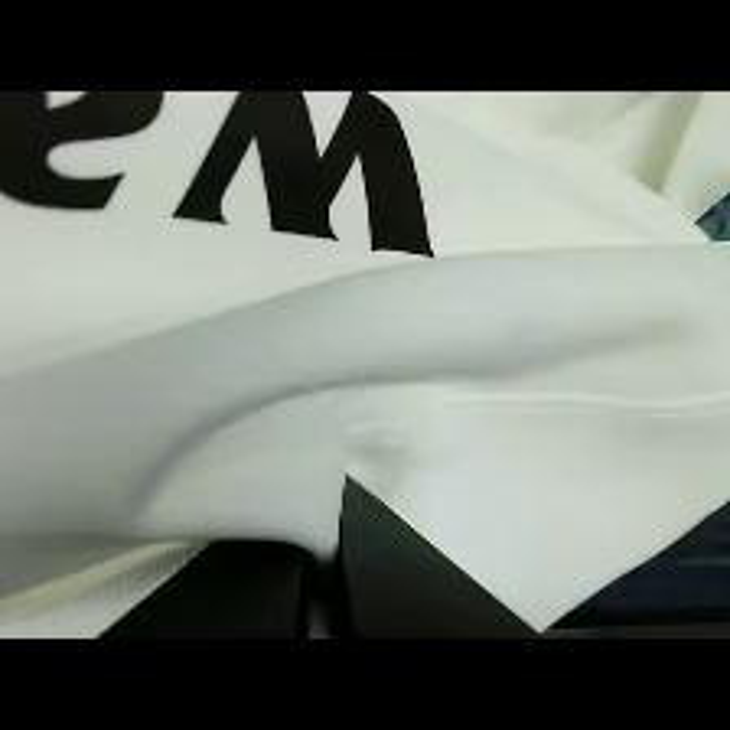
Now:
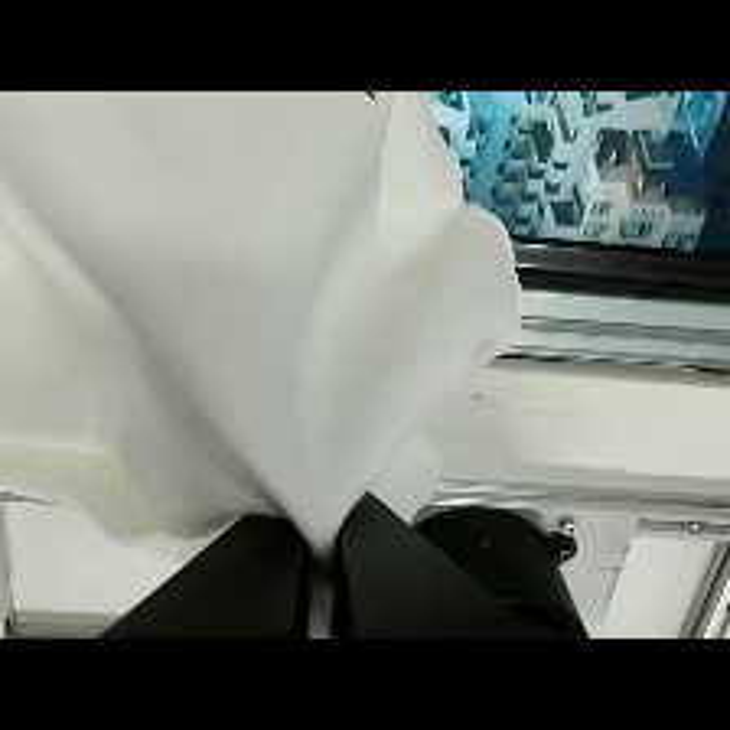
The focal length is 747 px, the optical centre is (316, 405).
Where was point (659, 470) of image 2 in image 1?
out of view
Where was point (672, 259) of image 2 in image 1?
out of view
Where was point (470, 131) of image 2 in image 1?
out of view
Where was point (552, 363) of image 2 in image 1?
out of view
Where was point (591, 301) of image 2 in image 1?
out of view
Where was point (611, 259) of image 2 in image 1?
out of view
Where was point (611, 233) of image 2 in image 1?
out of view
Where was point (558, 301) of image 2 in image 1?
out of view
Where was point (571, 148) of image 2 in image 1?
out of view
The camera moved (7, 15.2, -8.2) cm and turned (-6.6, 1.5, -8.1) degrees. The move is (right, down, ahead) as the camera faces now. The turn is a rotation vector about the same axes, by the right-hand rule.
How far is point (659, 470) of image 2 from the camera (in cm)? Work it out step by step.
Match in image 1: out of view, so can't triangulate
Depth ≈ 43.8 cm
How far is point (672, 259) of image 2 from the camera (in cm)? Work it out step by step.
Match in image 1: out of view, so can't triangulate
Depth ≈ 37.7 cm
